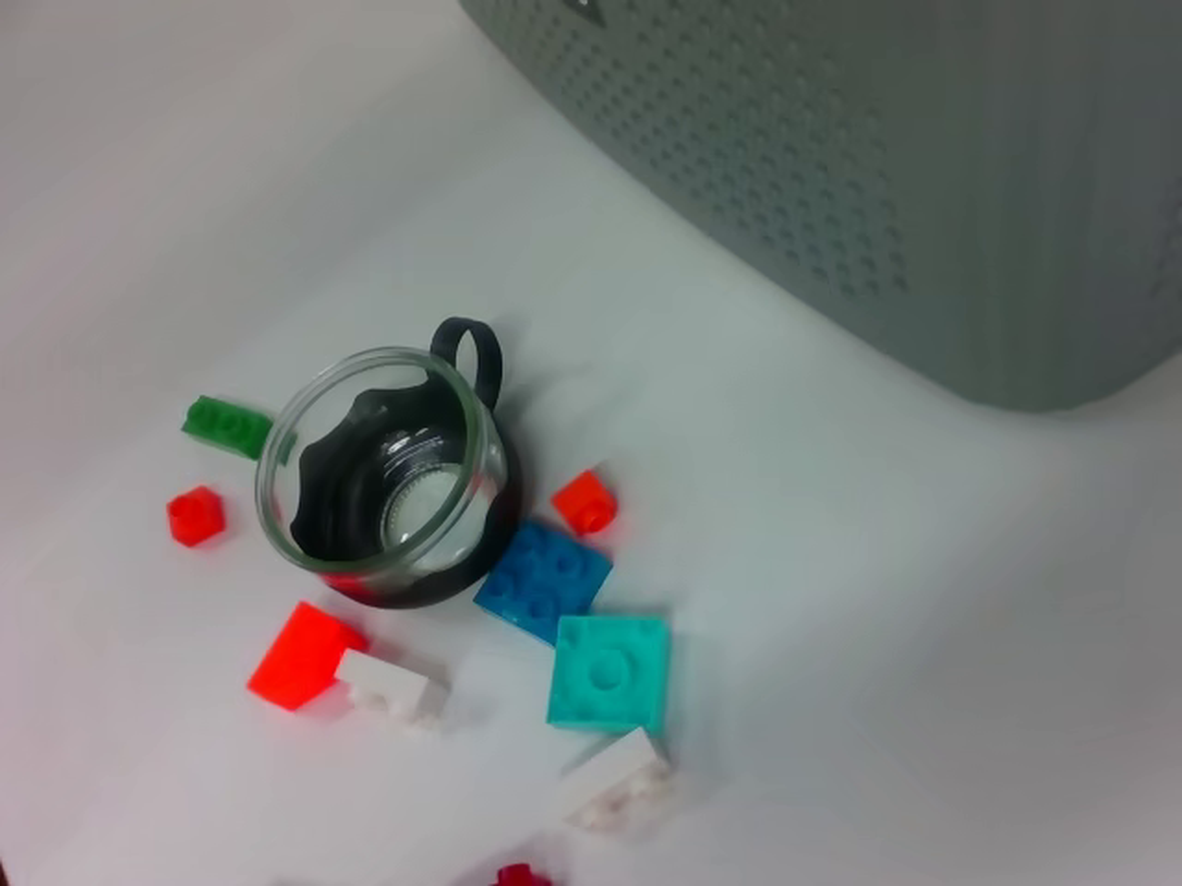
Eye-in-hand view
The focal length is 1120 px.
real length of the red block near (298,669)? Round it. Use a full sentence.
The longest side of the red block near (298,669) is approximately 0.03 m.

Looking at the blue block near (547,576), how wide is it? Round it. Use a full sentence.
Measured across, the blue block near (547,576) comes to 0.03 m.

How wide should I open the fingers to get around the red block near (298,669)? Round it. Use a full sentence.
From the image, the width of the red block near (298,669) is estimated at 0.02 m.

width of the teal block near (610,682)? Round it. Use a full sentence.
The span of the teal block near (610,682) from edge to edge is 0.03 m.

